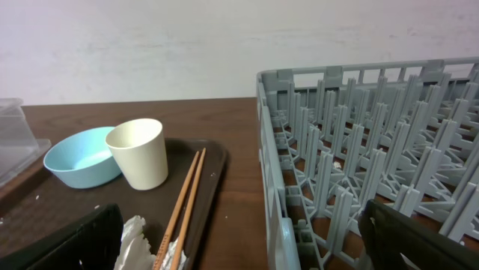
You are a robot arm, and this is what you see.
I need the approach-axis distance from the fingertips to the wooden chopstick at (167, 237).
0.127m
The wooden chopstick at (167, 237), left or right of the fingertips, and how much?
0.080m left
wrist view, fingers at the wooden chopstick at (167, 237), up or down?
Down
